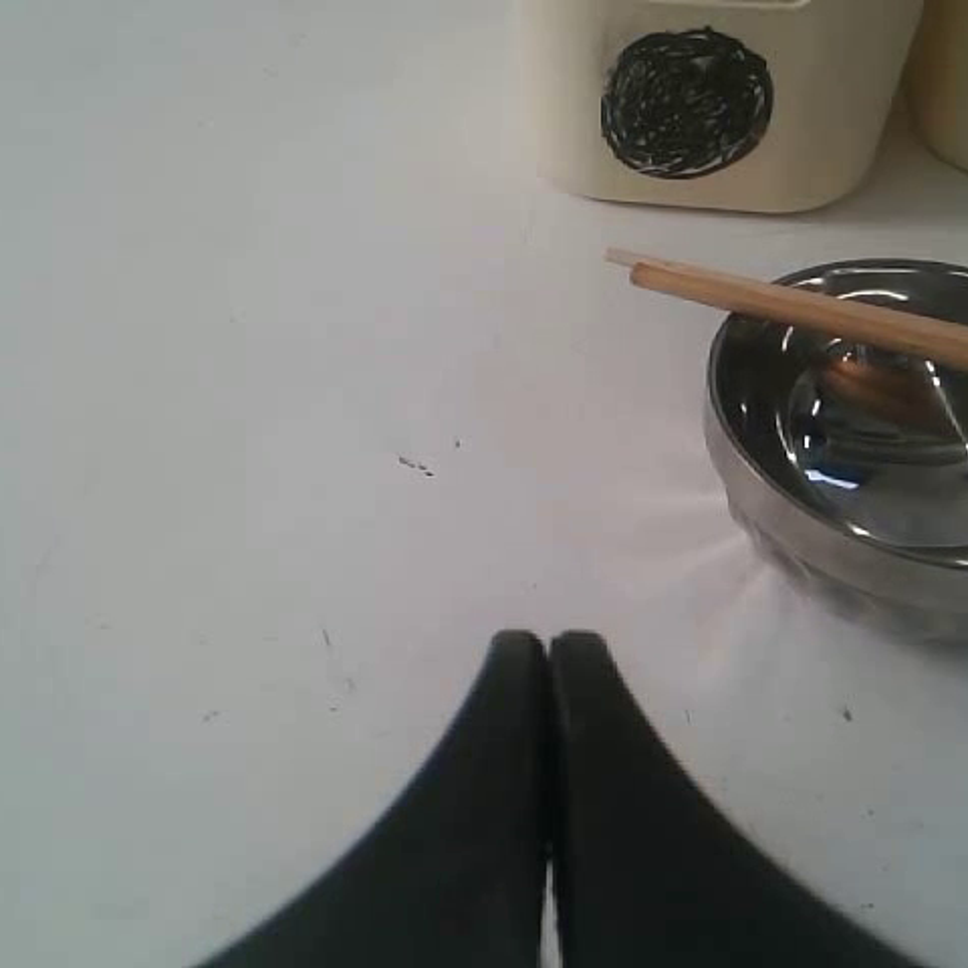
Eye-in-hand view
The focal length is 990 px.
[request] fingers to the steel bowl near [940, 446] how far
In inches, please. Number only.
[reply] 7.6
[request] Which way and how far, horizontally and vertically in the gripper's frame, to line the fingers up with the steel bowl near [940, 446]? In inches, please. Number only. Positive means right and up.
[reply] (4.3, -1.0)
